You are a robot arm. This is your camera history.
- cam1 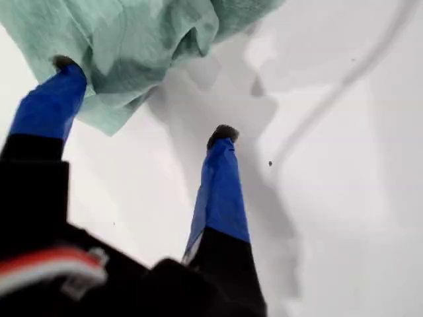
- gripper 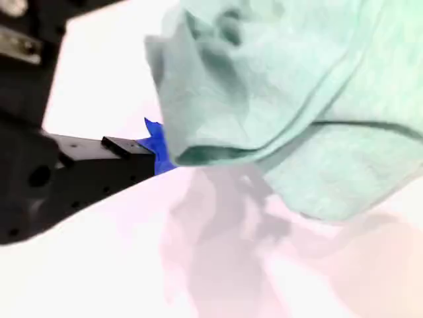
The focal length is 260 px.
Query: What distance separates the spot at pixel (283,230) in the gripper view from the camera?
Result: 10.7 centimetres
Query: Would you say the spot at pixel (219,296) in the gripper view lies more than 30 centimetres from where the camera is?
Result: No
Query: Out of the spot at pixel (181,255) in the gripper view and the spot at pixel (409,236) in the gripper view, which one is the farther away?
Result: The spot at pixel (181,255) in the gripper view
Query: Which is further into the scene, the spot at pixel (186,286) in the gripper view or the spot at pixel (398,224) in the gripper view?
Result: The spot at pixel (186,286) in the gripper view
